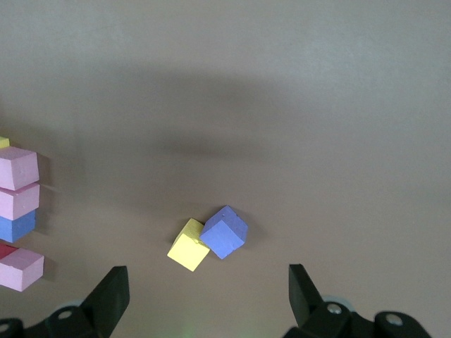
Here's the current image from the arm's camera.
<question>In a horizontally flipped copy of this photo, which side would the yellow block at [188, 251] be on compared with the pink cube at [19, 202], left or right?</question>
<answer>left</answer>
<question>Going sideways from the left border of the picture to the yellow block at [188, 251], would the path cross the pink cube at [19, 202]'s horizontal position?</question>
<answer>yes</answer>
